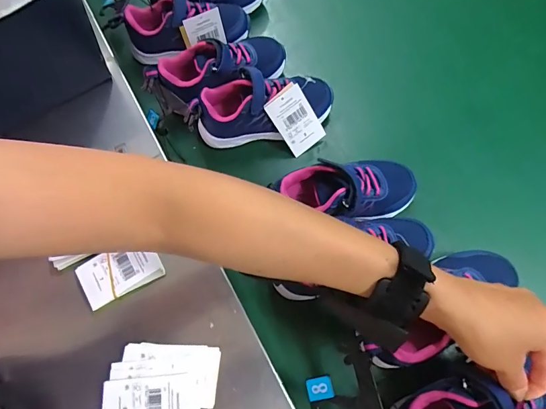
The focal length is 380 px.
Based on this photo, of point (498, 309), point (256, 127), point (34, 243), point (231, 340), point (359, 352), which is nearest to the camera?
point (34, 243)

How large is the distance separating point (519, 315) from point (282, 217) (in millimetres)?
181

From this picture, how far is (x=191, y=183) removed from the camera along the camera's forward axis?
0.720 ft

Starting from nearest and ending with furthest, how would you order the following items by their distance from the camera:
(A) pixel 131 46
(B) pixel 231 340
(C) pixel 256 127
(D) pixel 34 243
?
(D) pixel 34 243, (C) pixel 256 127, (A) pixel 131 46, (B) pixel 231 340

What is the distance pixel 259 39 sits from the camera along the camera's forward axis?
503mm

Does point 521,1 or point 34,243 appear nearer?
point 34,243

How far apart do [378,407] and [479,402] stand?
81mm

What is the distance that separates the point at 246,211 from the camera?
23.0cm

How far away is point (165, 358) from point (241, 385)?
0.451 metres

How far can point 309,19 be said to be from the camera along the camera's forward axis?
558 millimetres

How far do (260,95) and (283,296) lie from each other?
227mm

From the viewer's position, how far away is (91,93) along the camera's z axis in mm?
506

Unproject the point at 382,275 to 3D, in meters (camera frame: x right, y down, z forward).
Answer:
(0.073, 0.047, 0.254)

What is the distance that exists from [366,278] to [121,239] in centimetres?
16.0

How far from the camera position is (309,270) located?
0.258 meters

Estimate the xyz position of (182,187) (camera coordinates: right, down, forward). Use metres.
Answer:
(-0.053, -0.010, 0.218)

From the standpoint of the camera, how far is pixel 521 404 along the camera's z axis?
0.303 m

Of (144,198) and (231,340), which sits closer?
(144,198)

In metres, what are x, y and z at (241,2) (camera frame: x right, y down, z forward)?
(-0.046, -0.293, 0.537)

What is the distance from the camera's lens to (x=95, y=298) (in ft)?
1.240

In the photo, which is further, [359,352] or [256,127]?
[256,127]

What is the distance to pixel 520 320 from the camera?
0.864ft

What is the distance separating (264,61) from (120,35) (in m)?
0.206
